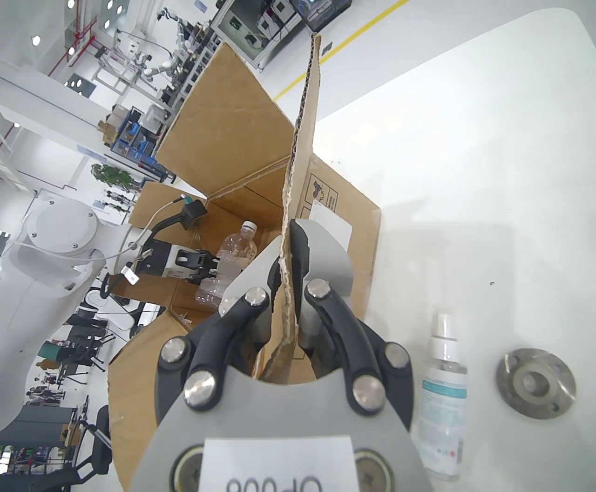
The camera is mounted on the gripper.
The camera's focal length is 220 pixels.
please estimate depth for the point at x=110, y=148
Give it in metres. 4.886 metres
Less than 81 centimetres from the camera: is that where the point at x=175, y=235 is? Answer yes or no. yes
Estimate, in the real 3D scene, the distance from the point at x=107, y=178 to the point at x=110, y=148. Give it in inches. 35.5 inches
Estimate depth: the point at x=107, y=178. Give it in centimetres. 541.7 centimetres
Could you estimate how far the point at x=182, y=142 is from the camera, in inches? 12.9 inches
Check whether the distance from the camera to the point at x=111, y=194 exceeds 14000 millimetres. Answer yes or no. no
